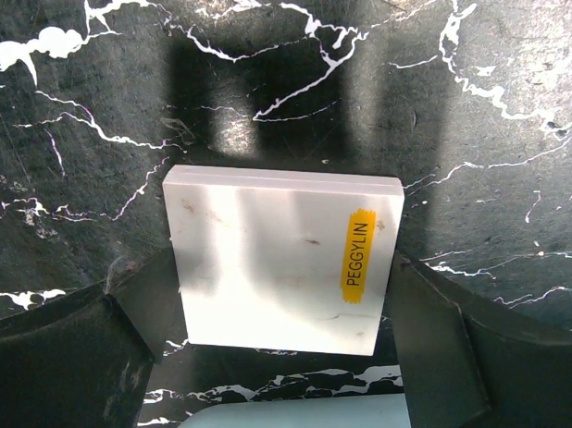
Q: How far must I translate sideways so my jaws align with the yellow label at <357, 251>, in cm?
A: About 3 centimetres right.
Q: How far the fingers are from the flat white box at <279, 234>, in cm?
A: About 2 centimetres.
